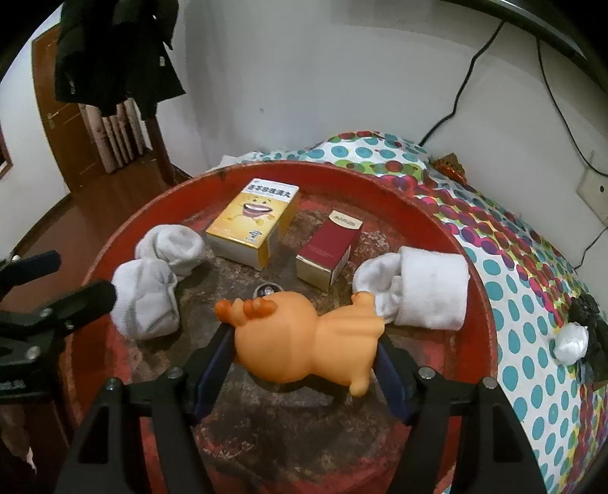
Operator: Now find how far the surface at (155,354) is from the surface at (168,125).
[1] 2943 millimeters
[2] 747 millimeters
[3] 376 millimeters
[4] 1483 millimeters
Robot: [4] 1483 millimeters
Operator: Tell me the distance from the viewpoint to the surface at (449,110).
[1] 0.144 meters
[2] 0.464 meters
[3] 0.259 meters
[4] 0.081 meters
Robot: [3] 0.259 meters
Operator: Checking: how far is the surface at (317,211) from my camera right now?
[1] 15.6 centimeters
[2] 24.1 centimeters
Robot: [2] 24.1 centimeters
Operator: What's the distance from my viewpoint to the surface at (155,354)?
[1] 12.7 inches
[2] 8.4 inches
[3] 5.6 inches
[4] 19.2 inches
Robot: [3] 5.6 inches
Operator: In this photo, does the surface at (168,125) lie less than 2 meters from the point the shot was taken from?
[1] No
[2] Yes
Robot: [2] Yes
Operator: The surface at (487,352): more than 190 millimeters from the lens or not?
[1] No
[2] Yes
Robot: [1] No
